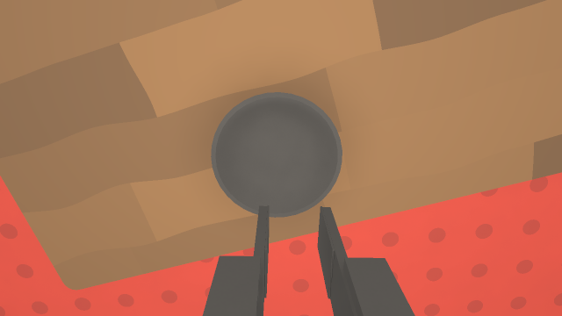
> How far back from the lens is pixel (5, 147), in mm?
About 226 millimeters.
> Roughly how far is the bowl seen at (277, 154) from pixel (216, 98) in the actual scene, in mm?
About 58 millimeters.
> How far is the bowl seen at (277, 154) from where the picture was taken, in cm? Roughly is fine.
About 23 centimeters.
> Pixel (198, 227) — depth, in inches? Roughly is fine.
About 10 inches.
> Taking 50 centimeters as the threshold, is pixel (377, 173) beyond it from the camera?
No.
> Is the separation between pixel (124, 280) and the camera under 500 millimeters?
Yes.
